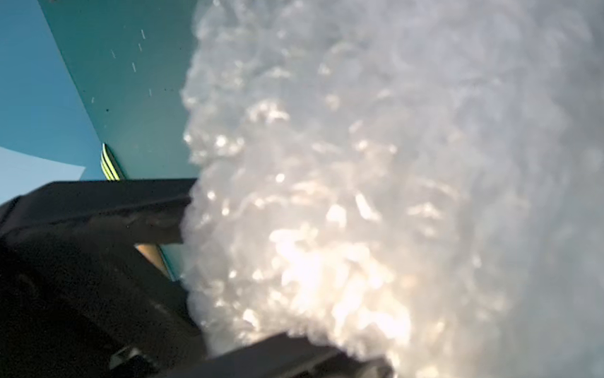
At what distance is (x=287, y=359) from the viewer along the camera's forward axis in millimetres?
86

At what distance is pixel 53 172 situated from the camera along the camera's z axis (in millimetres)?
648

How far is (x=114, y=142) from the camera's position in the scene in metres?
0.544

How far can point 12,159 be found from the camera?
2.068ft

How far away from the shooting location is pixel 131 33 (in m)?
0.368

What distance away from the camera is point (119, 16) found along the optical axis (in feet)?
1.221

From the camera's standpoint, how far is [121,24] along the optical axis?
37.6 centimetres

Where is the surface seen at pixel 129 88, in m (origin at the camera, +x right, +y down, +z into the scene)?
(-0.130, -0.077, 0.427)

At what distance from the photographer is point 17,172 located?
0.636m

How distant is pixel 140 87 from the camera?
1.320ft
